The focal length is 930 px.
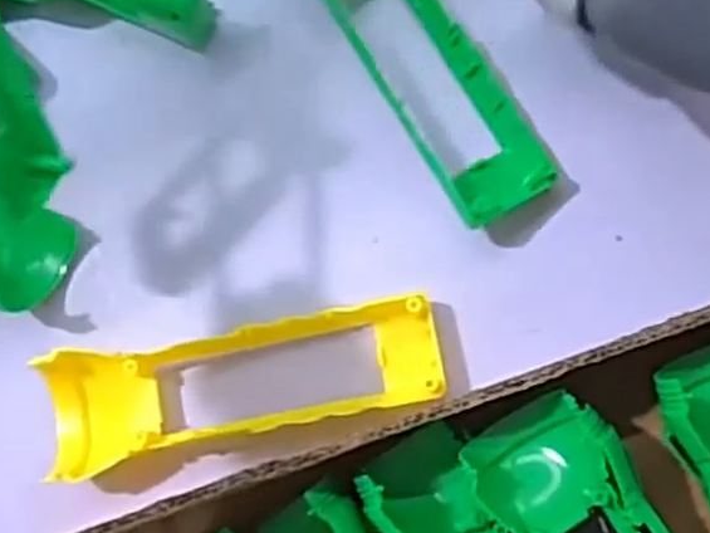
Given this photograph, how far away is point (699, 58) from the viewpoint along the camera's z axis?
0.934 ft

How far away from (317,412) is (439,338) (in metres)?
0.057

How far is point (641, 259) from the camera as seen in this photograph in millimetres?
368

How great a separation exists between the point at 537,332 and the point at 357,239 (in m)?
0.083

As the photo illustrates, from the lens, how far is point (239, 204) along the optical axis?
40.0cm

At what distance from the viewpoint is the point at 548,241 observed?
0.376 meters

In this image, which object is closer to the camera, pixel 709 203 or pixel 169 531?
pixel 709 203

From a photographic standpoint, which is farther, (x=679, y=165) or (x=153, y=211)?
(x=153, y=211)

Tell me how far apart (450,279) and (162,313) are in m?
0.124

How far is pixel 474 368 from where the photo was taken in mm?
372

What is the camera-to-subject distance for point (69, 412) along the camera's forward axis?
0.397 m

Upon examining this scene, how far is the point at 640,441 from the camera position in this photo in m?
0.391

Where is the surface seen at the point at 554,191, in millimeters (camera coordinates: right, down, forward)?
(82, -31, 377)

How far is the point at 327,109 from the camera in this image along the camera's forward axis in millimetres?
400

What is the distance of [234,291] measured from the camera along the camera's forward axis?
39.8cm

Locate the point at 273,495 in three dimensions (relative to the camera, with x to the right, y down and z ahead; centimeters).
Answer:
(-3.4, 9.7, 39.4)

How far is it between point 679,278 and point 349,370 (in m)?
0.142

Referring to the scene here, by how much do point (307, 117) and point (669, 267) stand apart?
16.2 centimetres

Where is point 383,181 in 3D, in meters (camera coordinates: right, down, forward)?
(0.013, -0.036, 0.392)

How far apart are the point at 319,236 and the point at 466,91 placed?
0.282 feet
